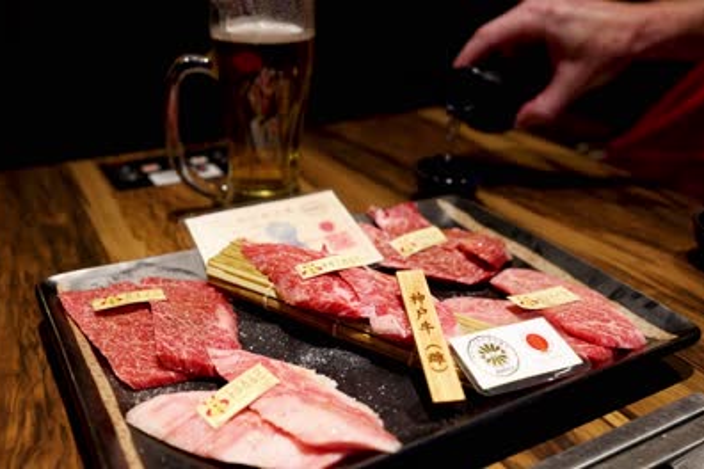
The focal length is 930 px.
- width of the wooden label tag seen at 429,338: 1.7 centimeters
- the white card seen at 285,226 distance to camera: 70.6 centimeters
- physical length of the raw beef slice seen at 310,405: 11.9 centimeters
